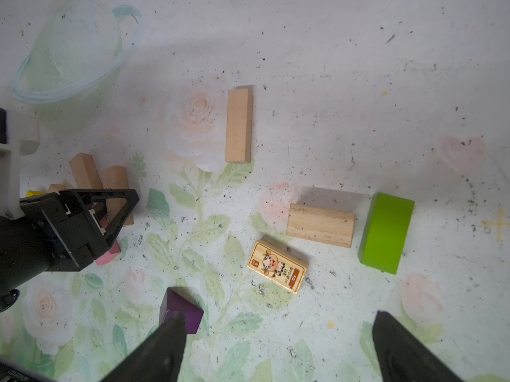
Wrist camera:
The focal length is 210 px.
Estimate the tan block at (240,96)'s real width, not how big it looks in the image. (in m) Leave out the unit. 0.028
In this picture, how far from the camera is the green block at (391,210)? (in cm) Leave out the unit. 18.1
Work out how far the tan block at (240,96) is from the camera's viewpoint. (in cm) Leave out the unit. 23.6
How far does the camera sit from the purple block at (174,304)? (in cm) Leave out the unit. 24.9
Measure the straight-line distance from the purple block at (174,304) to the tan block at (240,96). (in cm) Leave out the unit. 23.4
